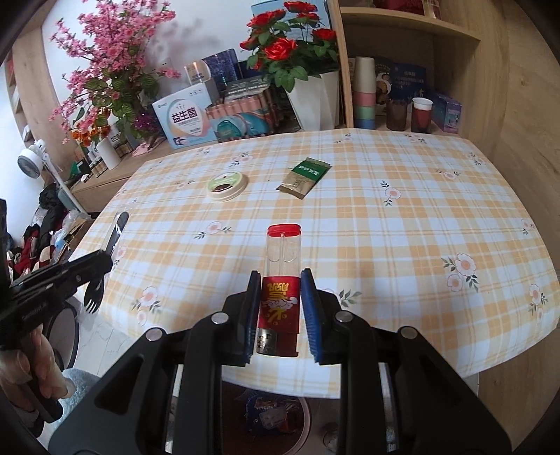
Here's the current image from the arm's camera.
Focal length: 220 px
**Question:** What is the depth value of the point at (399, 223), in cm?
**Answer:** 29.5 centimetres.

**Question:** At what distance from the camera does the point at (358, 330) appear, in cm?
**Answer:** 6.5 centimetres.

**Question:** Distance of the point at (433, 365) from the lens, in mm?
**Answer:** 44 millimetres.

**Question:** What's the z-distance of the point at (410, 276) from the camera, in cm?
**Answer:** 23.5 centimetres.

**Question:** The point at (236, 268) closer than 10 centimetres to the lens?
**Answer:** No.

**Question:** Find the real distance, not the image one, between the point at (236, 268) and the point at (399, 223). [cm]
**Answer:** 25.4 centimetres.

